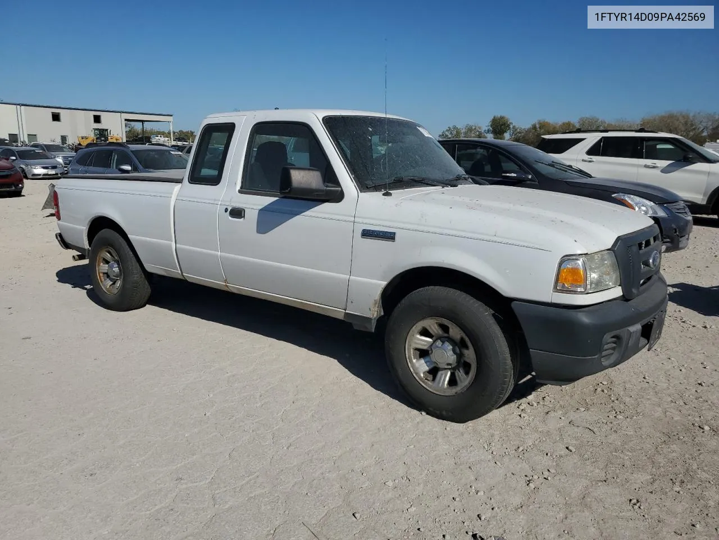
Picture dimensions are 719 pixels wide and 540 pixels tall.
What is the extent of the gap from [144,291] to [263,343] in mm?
1620

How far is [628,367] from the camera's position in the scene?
4645mm

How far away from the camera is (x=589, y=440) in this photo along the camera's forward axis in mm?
3578

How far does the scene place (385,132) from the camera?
467cm

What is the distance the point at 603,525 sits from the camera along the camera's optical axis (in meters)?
2.81

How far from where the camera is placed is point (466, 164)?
8.44 meters

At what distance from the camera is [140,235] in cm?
556

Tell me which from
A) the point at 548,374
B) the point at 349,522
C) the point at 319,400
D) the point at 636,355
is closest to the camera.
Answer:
the point at 349,522

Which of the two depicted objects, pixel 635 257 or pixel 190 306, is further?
pixel 190 306

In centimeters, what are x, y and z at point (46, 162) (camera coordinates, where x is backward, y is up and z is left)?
(-2583, 474, 1384)

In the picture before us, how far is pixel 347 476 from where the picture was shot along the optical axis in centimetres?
322

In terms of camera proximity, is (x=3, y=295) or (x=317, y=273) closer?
(x=317, y=273)

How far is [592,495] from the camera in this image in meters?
3.04

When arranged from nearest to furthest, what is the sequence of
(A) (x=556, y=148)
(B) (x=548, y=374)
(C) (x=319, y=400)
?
(B) (x=548, y=374) < (C) (x=319, y=400) < (A) (x=556, y=148)

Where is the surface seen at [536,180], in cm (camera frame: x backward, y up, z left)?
(-773, 119, -235)

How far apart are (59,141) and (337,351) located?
65.1m

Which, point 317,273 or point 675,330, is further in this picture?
point 675,330

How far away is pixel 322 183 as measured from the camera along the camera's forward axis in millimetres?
4031

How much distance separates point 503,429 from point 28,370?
365 centimetres

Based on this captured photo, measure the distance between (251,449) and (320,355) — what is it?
4.98ft

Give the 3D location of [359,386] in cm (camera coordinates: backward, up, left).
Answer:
(-432, -86, 0)

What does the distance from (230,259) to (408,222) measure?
5.66ft

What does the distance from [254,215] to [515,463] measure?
261cm
